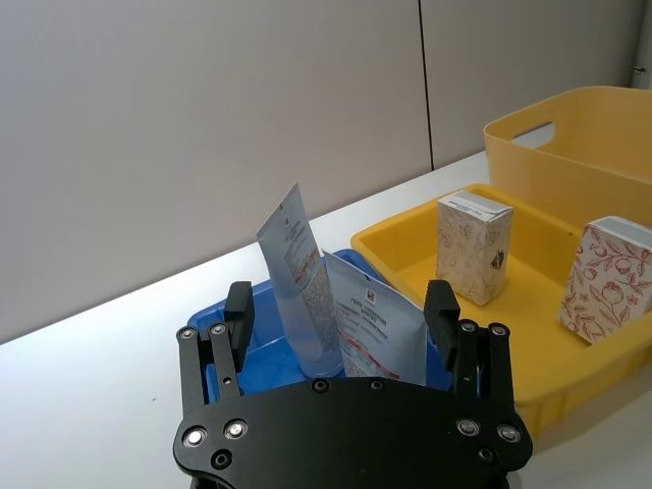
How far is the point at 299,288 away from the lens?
276mm

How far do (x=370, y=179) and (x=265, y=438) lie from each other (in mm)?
532

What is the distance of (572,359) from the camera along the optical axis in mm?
254

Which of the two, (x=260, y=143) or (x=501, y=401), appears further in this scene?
(x=260, y=143)

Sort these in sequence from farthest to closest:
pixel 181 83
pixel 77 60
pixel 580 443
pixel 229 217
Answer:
1. pixel 229 217
2. pixel 181 83
3. pixel 77 60
4. pixel 580 443

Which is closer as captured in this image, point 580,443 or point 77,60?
point 580,443

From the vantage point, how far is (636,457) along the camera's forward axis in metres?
0.264

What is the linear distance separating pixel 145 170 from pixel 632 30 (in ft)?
2.624

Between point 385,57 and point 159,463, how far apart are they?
518 mm

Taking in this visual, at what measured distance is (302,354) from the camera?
31.6cm

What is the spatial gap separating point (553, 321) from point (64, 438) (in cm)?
45.6

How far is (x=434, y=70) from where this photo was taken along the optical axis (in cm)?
56.3

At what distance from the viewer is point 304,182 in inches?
22.24

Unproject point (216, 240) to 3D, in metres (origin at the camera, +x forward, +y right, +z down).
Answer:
(0.554, -0.150, -0.006)

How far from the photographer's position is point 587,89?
49.7 centimetres

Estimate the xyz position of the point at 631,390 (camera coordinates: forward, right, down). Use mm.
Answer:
(298, 230, 109)

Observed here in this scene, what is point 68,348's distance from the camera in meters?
0.462

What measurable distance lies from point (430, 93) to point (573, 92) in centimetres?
18.0

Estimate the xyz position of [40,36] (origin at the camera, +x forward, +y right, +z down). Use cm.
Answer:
(37.6, -27.0, -19.8)

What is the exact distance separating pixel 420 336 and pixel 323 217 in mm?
403

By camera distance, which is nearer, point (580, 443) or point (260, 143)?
point (580, 443)

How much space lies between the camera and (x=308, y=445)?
0.103 m

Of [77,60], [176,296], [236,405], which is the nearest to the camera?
[236,405]
